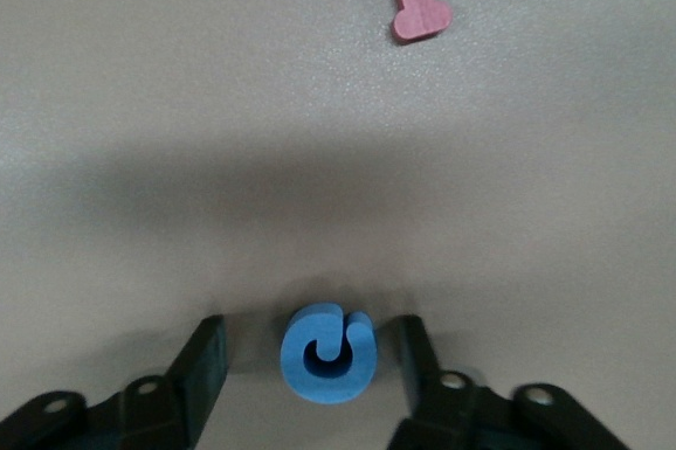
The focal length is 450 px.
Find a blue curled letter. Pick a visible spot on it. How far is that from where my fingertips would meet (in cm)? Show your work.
Where the fingertips would meet: pixel (313, 336), depth ~ 16.4 cm
Blue curled letter: pixel (329, 351), depth ~ 13.9 cm
Ahead = object depth - fingertip depth = 13.9 - 16.4 = -2.5 cm
Right of the fingertips ~ 0.7 cm
Down from the fingertips ~ -0.4 cm
Distance = sqrt(ahead**2 + right**2 + down**2) = sqrt((-2.5)**2 + 0.7**2 + (-0.4)**2) = 2.6 cm
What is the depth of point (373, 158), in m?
0.14
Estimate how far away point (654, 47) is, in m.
0.14
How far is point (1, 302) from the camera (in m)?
0.15
